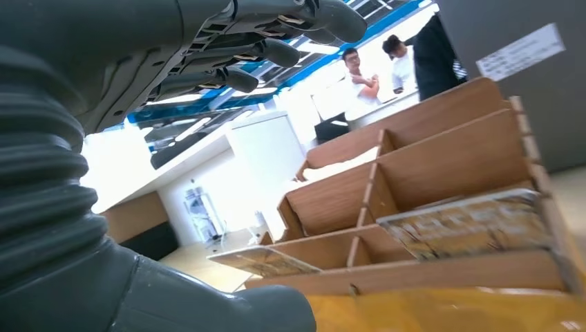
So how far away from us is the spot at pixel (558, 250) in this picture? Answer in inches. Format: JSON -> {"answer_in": 4.3}
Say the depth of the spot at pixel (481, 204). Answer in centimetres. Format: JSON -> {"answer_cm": 9.6}
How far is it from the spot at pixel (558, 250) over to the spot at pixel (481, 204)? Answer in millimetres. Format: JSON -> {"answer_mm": 44}
